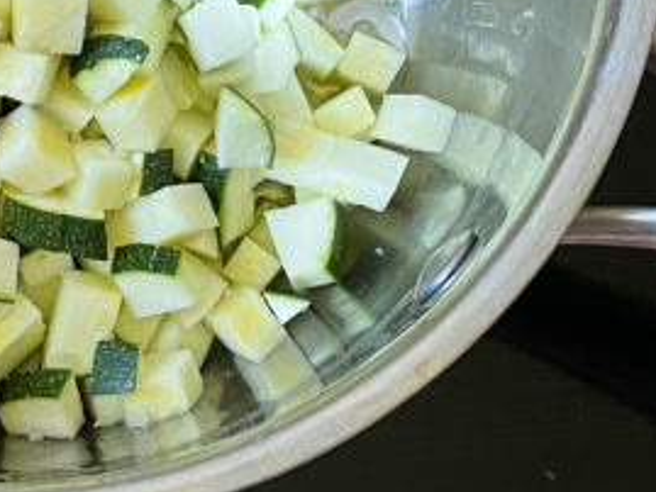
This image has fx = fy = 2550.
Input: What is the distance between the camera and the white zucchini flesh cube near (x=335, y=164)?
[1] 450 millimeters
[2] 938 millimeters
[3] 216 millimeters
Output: [1]
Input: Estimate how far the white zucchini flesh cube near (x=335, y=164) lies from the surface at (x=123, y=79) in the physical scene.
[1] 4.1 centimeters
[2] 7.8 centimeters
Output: [1]
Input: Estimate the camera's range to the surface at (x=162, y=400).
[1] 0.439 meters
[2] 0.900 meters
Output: [1]
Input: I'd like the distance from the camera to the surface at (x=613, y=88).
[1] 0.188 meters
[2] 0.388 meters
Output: [2]
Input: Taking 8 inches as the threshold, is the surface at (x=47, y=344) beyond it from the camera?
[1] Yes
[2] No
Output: [1]
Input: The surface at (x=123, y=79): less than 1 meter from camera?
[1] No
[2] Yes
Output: [2]
